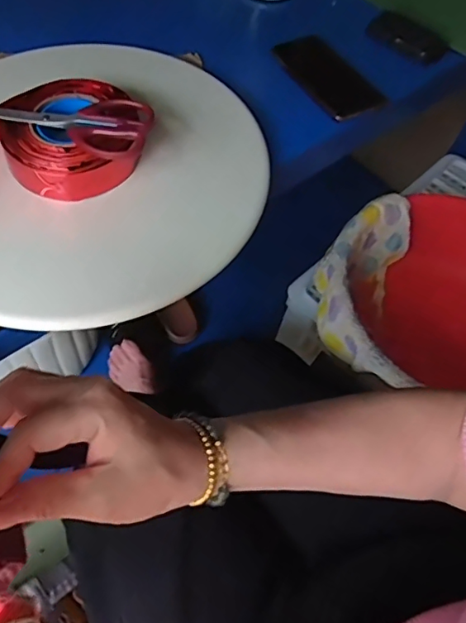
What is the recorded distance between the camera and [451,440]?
1.153ft

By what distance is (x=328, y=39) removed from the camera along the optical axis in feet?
2.430

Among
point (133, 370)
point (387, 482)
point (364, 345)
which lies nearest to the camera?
point (387, 482)

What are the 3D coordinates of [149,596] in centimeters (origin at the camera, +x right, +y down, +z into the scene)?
(-7.1, 23.5, 45.8)

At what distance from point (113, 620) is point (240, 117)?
0.513 metres

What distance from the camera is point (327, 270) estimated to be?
69.6 cm

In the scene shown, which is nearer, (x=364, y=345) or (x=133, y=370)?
(x=364, y=345)

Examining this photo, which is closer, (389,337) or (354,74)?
(354,74)

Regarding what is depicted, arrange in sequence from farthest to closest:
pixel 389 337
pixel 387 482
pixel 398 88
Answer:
pixel 389 337 > pixel 398 88 > pixel 387 482

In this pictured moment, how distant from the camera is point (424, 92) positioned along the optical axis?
74.9 centimetres

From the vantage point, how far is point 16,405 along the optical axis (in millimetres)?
263

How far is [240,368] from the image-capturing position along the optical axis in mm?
591

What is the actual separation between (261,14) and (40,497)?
80.4cm

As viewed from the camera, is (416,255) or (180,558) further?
(416,255)

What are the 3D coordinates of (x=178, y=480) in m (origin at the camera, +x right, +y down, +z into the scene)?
(-0.029, 0.086, 0.279)

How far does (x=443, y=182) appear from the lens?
0.927m

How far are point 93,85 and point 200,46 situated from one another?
0.491 meters

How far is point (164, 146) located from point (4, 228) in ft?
0.643

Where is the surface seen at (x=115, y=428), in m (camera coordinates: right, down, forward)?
(-0.059, 0.058, 0.262)

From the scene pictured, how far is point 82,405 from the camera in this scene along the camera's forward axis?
25.7 cm

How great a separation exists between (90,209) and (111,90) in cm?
14.1

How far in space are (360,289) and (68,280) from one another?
47.4 cm

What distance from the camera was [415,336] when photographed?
82.0 centimetres
